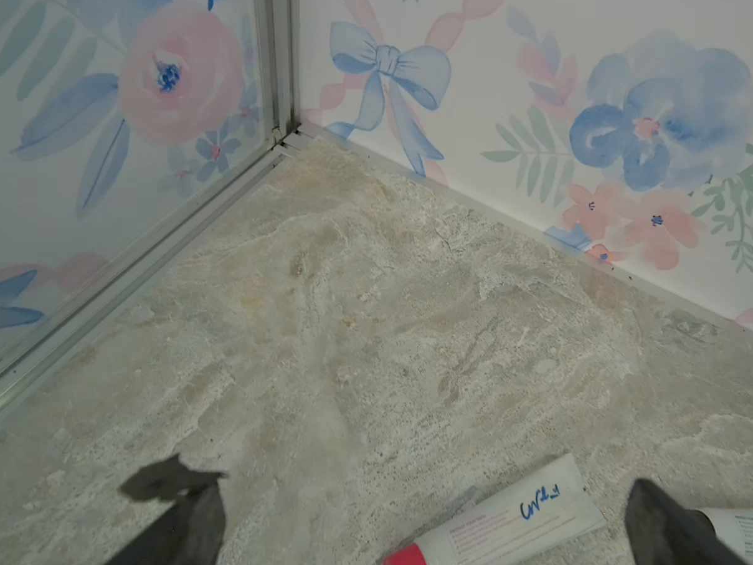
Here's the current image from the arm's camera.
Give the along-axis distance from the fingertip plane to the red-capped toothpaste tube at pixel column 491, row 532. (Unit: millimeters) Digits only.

95

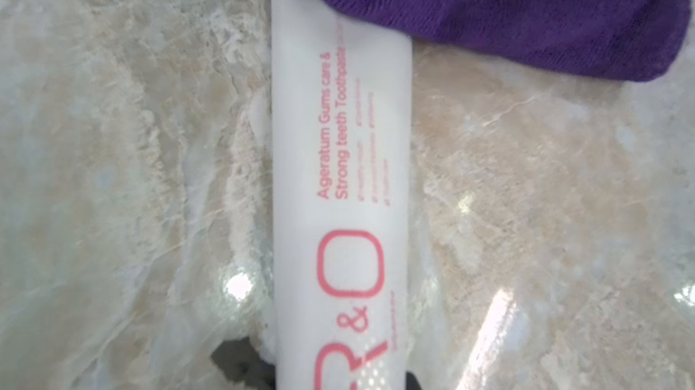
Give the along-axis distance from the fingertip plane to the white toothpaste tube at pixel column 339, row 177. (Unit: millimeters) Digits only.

19

